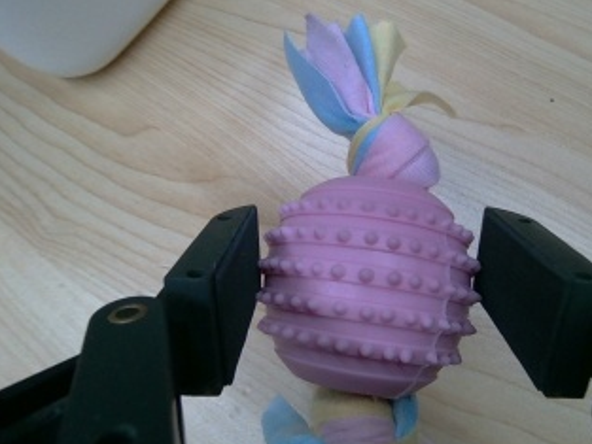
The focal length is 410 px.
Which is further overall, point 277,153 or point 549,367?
point 277,153

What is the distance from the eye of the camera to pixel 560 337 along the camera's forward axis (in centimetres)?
6.9

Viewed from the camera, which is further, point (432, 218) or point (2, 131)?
point (2, 131)

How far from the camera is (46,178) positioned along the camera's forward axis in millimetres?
229

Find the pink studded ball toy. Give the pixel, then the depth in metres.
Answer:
(369, 295), 0.081 metres

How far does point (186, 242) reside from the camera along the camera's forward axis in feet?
0.67

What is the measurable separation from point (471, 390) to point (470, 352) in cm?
1.5

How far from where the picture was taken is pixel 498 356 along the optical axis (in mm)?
167

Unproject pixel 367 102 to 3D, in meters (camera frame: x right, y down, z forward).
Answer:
(0.019, -0.031, 0.107)

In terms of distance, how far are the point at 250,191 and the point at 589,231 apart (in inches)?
6.28

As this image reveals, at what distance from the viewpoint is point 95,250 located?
212 mm

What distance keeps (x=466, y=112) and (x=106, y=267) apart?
0.634 feet

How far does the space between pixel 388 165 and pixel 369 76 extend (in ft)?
0.09

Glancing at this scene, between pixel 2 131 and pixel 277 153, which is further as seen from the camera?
pixel 2 131

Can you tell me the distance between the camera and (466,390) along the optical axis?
0.17 m

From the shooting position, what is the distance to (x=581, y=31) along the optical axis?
0.662ft

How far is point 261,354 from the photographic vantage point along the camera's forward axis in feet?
0.60

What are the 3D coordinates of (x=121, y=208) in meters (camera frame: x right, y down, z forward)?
(-0.087, -0.007, 0.216)
